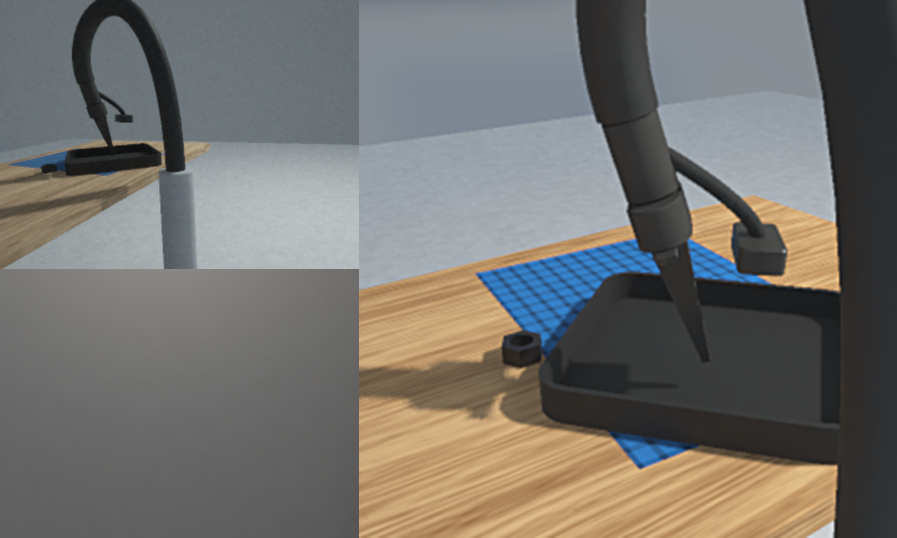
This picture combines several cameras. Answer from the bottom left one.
Say whether the tray at [149, 427] is located less than 2 in from the camera that shot this. Answer in JSON.
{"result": false}
Report the depth value at the point at [172, 313]. I need it in inches. Answer in JSON.
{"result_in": 5.0}
What's the z-distance of the point at [18, 342] from the camera, in inches? Answer in JSON.
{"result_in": 4.8}
The tray at [149, 427] is how far from the point at [33, 524], in inches? Answer in JSON.
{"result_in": 2.1}
Find the depth of the point at [72, 348]. I need it in inches. Answer in JSON.
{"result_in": 4.9}
